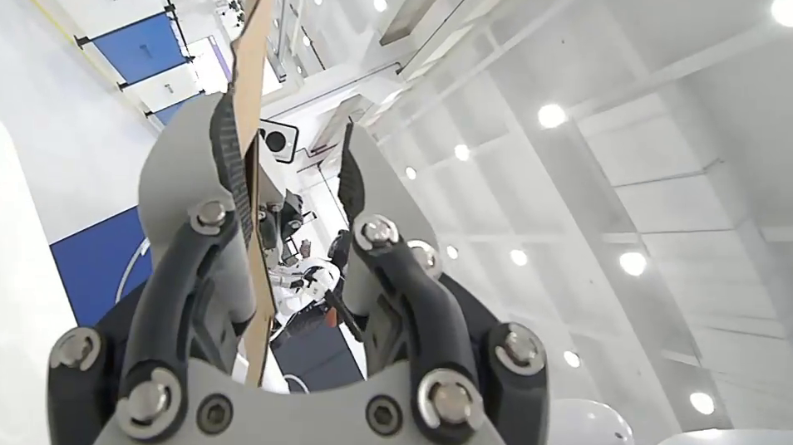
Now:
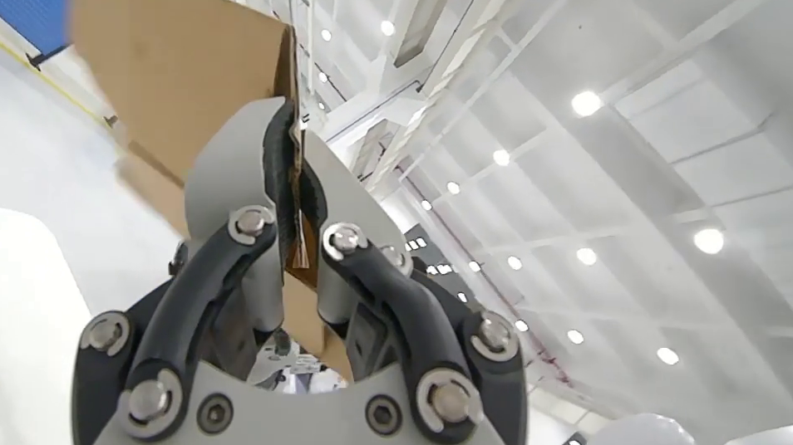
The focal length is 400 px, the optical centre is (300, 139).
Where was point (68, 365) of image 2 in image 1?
[13, 264]
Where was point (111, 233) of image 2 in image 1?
[66, 156]
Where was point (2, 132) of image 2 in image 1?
out of view
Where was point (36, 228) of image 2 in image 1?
out of view
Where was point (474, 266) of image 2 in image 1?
hidden
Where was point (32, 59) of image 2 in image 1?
out of view
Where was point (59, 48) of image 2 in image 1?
out of view
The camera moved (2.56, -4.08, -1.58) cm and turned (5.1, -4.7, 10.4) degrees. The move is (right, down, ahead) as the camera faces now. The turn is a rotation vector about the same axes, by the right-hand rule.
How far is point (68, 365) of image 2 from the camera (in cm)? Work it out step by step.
Match in image 1: (13, 264)
Lens distortion: too large to triangulate
Estimated depth ≈ 53.4 cm
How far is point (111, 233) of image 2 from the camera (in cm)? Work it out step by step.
Match in image 1: (66, 156)
Lens distortion: small
Without the rotation = (66, 156) rotated by (-5.1, 4.7, -10.4) degrees = (115, 228)
Disparity in y = 228 - 233 = -5 px, too small to triangulate
Estimated depth ≈ 286.0 cm
